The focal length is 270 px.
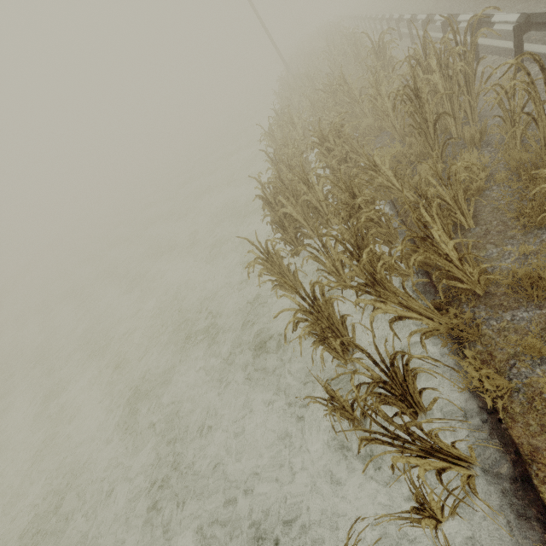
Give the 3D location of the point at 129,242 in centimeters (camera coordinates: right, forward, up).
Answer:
(-1104, 2097, 233)

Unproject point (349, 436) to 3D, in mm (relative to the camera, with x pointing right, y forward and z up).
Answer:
(985, 3521, -2107)

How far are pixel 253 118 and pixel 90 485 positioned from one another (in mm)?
28476

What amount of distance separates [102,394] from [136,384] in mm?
1555

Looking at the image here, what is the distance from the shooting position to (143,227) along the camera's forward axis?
21.8 meters

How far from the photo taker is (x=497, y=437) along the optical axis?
2578mm

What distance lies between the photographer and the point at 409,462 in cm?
195

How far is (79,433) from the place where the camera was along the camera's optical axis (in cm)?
725

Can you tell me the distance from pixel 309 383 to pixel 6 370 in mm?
20279

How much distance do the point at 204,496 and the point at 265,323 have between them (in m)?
3.02

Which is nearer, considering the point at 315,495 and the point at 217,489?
the point at 315,495

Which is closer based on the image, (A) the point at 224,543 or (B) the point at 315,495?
(B) the point at 315,495

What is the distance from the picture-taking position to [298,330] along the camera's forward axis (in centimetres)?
523

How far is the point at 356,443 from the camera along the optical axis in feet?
11.2

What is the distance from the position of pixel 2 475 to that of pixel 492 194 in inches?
553

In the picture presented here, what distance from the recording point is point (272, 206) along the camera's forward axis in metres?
6.53

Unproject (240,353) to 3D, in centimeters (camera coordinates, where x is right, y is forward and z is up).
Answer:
(-69, 575, -170)

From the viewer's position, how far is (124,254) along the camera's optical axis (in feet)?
62.3

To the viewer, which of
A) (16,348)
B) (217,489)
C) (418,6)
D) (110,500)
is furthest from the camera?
(16,348)

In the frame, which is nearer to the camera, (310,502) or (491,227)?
(310,502)

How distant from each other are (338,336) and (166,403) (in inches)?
175

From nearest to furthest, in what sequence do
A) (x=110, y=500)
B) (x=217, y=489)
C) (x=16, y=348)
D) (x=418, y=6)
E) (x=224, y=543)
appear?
(x=224, y=543), (x=217, y=489), (x=110, y=500), (x=418, y=6), (x=16, y=348)

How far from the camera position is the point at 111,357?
9297mm
